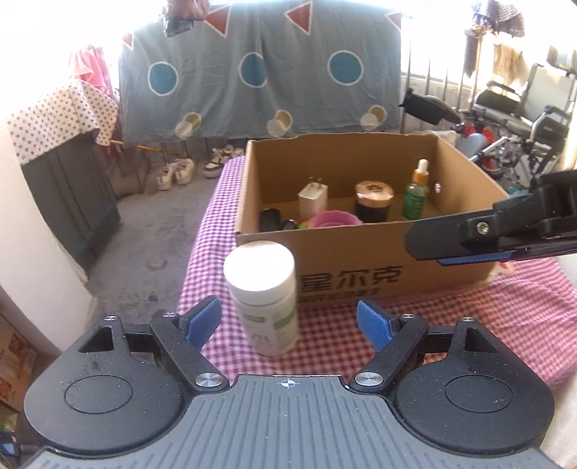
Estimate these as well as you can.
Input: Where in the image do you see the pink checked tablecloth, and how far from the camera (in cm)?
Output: column 505, row 325, 23 centimeters
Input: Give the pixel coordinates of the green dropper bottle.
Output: column 417, row 195
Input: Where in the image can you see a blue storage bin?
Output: The camera can't see the blue storage bin from here.
